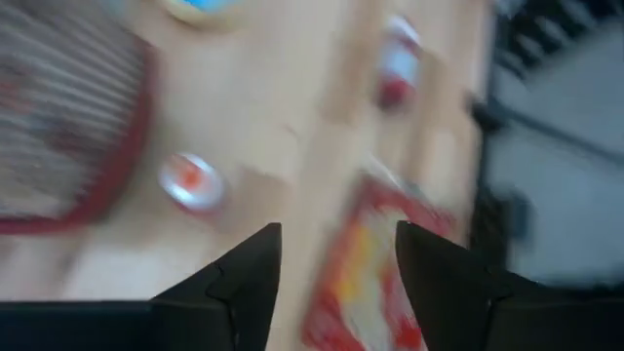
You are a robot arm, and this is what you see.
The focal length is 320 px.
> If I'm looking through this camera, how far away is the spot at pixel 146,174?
~271 mm.
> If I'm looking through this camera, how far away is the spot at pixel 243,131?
~302 mm.
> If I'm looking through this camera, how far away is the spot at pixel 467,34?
~409 mm.
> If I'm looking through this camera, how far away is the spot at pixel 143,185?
~268 mm.
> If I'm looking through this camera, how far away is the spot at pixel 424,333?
~86 mm.
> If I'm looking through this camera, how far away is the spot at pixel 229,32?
~331 mm.
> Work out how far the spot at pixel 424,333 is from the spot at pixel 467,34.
~433 mm.
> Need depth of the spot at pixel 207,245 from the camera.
~265 mm.
